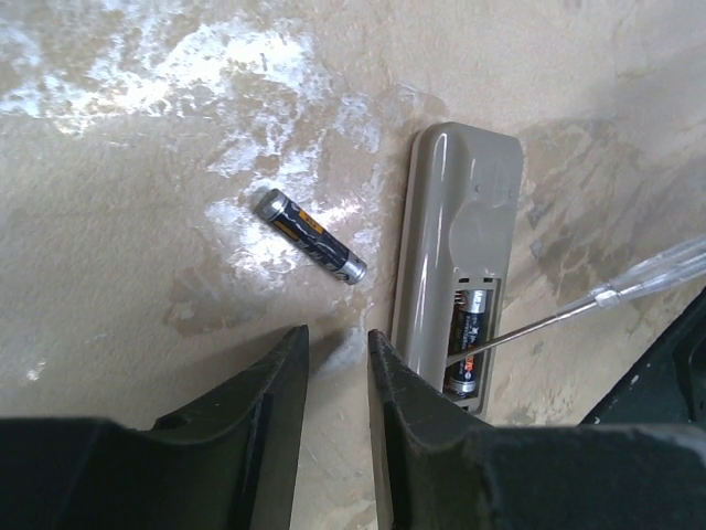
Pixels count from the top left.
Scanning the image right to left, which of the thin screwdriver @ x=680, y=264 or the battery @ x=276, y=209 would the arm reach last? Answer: the battery
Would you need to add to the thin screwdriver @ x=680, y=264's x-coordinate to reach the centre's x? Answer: no
